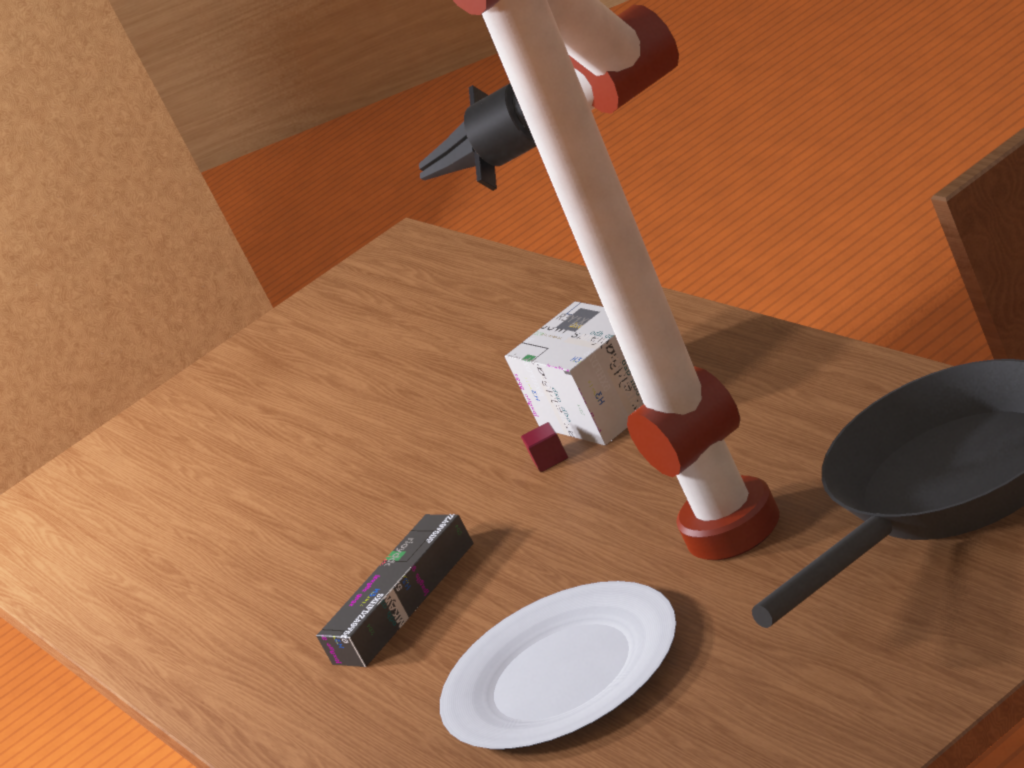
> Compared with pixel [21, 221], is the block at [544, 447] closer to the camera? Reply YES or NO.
YES
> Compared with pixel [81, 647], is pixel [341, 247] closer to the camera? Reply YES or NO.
NO
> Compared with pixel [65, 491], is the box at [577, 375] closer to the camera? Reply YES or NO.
YES
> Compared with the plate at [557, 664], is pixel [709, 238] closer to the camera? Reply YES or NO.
NO
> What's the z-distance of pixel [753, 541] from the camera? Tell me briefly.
Estimated at 2.34 m.
